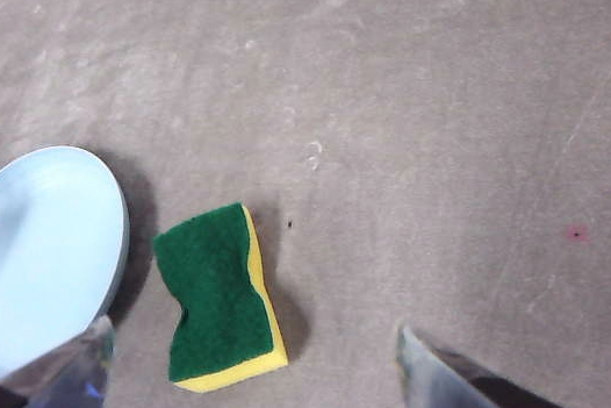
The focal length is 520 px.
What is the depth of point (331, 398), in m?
0.291
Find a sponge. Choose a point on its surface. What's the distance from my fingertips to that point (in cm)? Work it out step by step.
Where the fingertips would meet: pixel (255, 335), depth ≈ 13.4 cm
Sponge: pixel (227, 343), depth ≈ 29.0 cm
Forward = object depth - fingertip depth = 29.0 - 13.4 = 15.6 cm
Right of the fingertips ≈ -1.6 cm
Down from the fingertips ≈ 3.5 cm
Straight-line distance = √(forward² + right² + down²) = √(15.6² + (-1.6)² + 3.5²) = 16.1 cm
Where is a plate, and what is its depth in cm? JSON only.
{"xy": [28, 267], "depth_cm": 43.3}
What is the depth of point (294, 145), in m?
0.365
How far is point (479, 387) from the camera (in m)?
0.097
